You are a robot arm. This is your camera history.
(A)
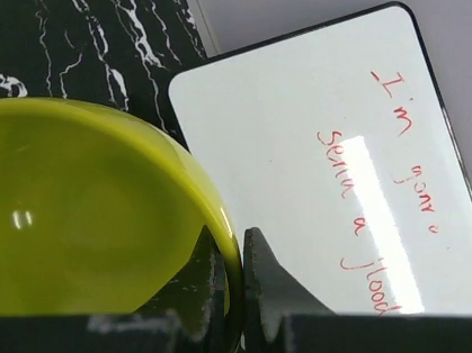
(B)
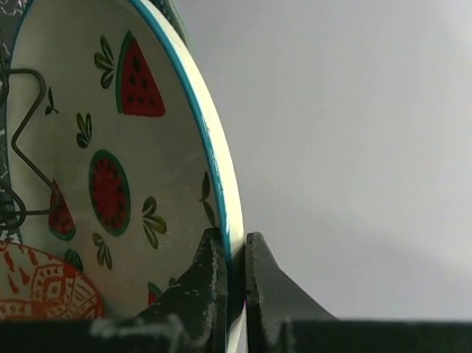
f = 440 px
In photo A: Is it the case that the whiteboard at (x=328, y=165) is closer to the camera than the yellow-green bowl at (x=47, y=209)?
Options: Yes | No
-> No
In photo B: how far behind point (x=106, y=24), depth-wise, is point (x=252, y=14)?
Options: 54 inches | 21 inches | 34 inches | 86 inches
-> 21 inches
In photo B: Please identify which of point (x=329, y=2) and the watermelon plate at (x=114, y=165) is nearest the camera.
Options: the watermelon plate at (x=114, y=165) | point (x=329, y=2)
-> the watermelon plate at (x=114, y=165)
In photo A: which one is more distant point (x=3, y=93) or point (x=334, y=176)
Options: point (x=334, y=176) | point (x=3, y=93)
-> point (x=334, y=176)
